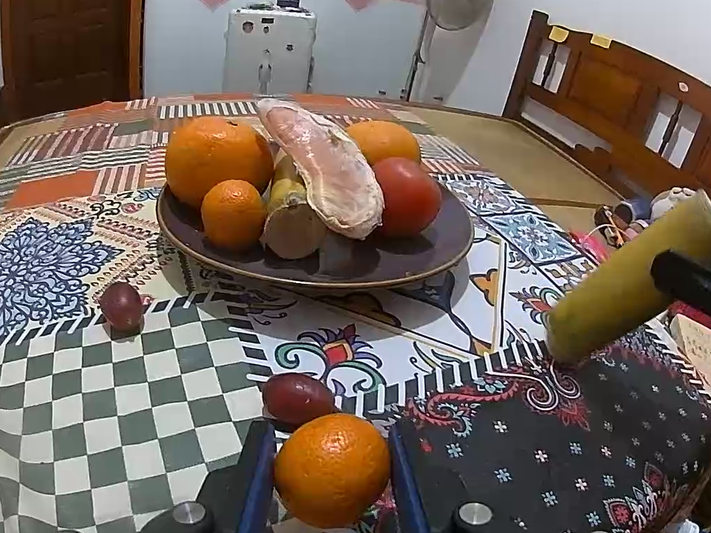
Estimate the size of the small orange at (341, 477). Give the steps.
Real size ≈ 2.8 cm
Endpoints: (292, 433), (370, 504)
Size in the image = √((370 − 292)² + (504 − 433)²) = 105 px
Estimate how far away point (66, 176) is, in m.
0.672
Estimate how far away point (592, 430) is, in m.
0.173
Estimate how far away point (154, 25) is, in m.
1.490
